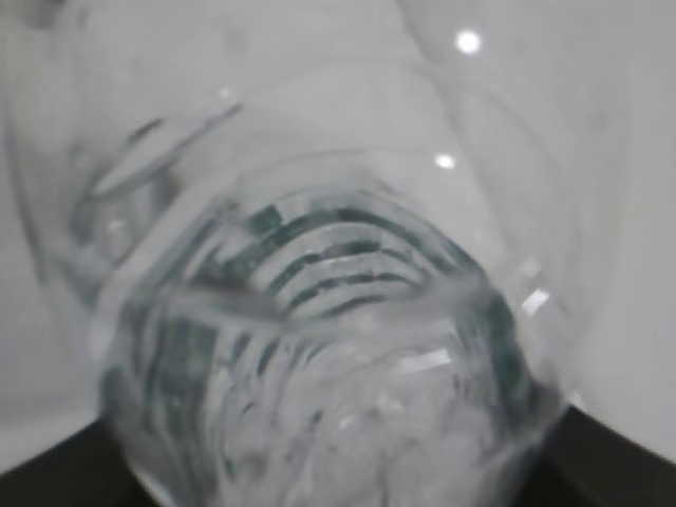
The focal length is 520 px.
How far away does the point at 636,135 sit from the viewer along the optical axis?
37.1 cm

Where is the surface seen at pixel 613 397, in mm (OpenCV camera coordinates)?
(211, 126, 405)

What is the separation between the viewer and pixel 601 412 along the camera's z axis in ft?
1.357

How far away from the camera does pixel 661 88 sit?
1.180 ft

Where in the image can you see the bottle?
[317,316]

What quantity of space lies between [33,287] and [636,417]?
0.410 m

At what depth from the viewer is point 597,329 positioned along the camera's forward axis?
0.407 meters

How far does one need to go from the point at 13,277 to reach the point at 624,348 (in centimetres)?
40.1

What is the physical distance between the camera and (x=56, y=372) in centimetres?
22.0

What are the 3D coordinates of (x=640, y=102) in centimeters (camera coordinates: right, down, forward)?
(21.0, -9.2, 36.6)

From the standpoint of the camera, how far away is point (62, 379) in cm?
22.0

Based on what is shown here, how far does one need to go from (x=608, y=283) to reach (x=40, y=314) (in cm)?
37.6

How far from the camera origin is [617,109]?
0.373m

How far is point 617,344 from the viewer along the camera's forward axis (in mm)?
400
